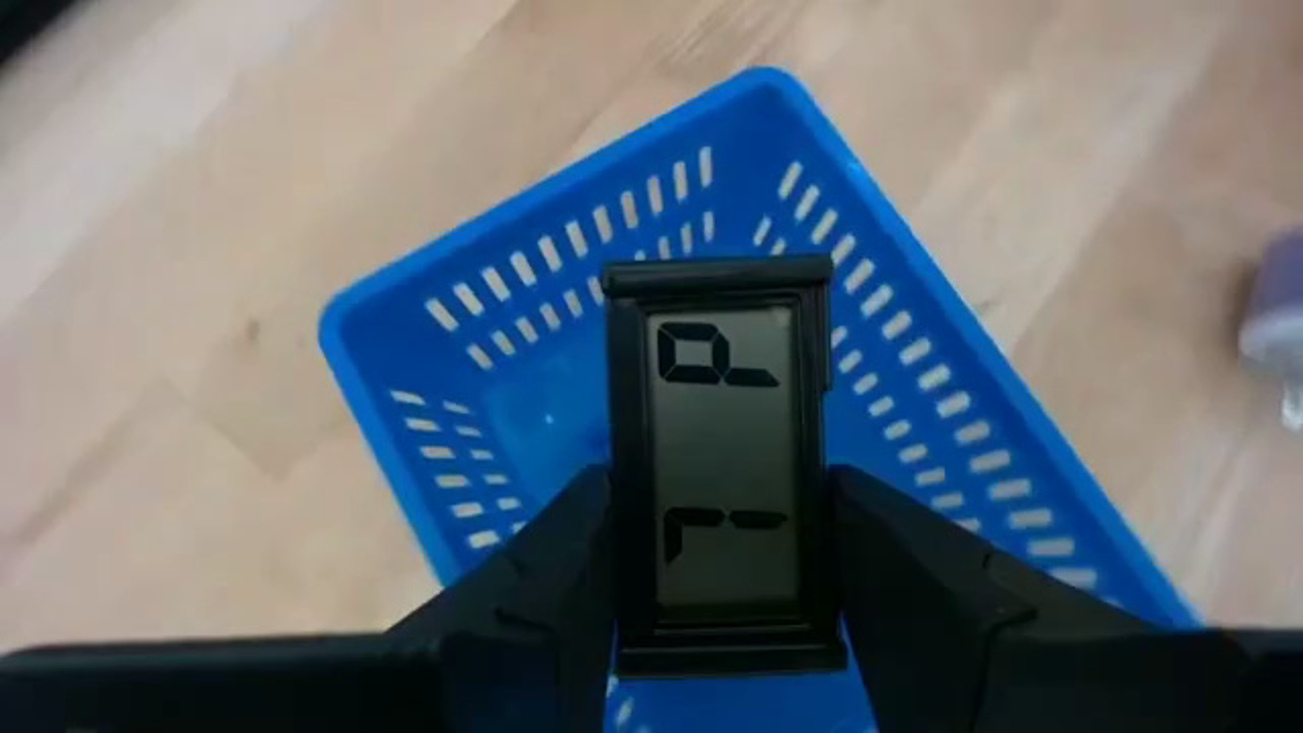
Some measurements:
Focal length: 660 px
| grip width for the small display | 0.031 m |
| the small display max extent | 0.060 m |
| depth order the blue basket vs the small display - farther | The blue basket |
